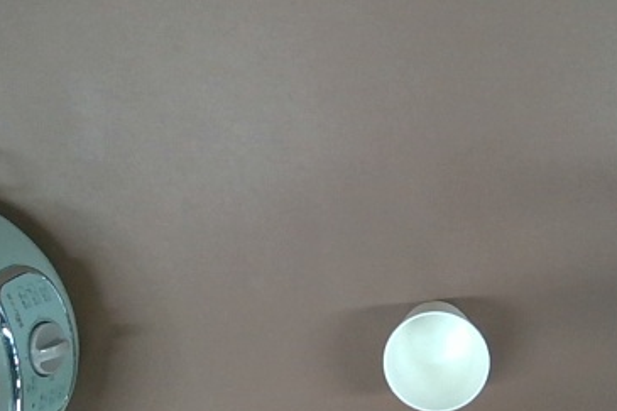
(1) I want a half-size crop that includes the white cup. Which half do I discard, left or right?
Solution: left
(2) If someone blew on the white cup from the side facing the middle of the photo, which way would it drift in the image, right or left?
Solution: right
